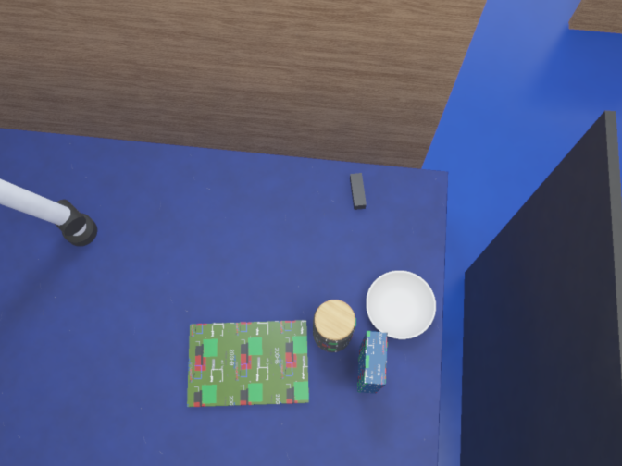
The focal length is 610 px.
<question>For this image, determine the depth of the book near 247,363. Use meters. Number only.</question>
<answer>1.2</answer>
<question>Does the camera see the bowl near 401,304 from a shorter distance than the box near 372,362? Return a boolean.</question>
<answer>False</answer>
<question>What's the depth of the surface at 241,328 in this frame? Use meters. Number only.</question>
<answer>1.3</answer>
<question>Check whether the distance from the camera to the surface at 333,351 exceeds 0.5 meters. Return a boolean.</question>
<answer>True</answer>
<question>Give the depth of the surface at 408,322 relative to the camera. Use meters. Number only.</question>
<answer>1.3</answer>
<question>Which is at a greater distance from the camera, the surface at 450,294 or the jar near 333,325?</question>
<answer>surface at 450,294</answer>
